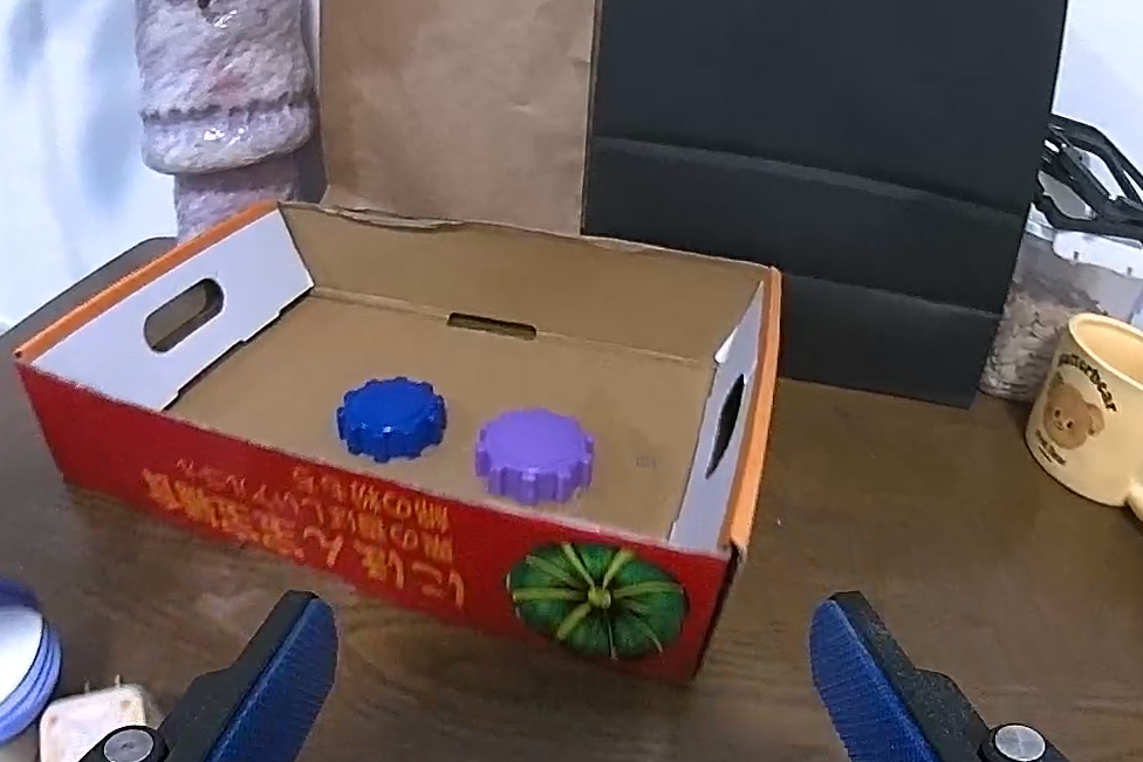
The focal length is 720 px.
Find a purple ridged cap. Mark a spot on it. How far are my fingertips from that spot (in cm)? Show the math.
Where the fingertips would meet: pixel (581, 599), depth ≈ 12.9 cm
Purple ridged cap: pixel (534, 457), depth ≈ 30.9 cm
Forward = object depth − fingertip depth = 30.9 − 12.9 = 18.0 cm
Right of the fingertips ≈ -1.9 cm
Down from the fingertips ≈ -1.2 cm
Distance = √(forward² + right² + down²) = √(18.0² + (-1.9)² + (-1.2)²) = 18.1 cm
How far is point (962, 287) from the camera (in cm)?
36.4
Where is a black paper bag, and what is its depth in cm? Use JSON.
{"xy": [833, 76], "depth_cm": 32.8}
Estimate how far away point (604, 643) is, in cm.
23.1
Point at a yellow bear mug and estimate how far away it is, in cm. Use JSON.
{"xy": [1108, 421], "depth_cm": 30.3}
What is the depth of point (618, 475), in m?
0.33
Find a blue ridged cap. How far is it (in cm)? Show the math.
Position in the image: (390, 418)
Opposite edges: (335, 426), (446, 412)
Apparent span = √((446 − 335)² + (426 − 412)²) = 112 px
True span ≈ 5.4 cm
Distance = focal length × true span ÷ apparent span = 720 × 5.4 ÷ 112 = 34.7 cm
